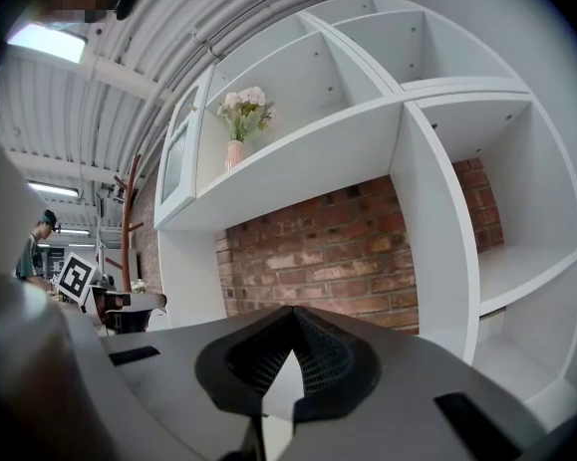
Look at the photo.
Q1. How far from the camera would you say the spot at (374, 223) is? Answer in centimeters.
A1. 40.9

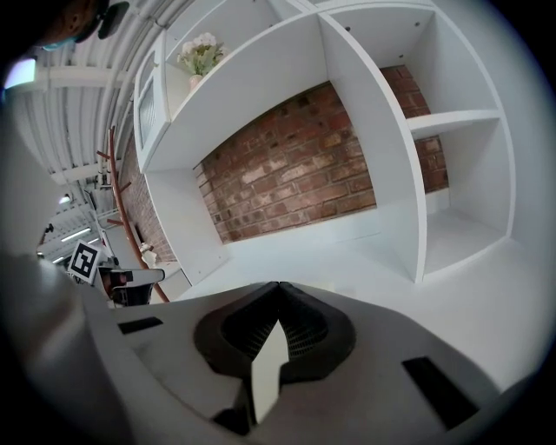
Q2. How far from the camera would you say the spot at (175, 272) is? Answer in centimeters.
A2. 83.9

